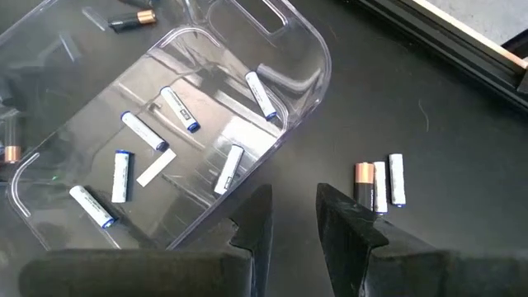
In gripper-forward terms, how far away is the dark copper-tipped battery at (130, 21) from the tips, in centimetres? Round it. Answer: 18 centimeters.
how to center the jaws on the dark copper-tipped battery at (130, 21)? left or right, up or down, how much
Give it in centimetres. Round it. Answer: Left by 14 centimeters, up by 8 centimeters.
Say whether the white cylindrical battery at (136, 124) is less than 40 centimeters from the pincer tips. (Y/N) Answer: Y.
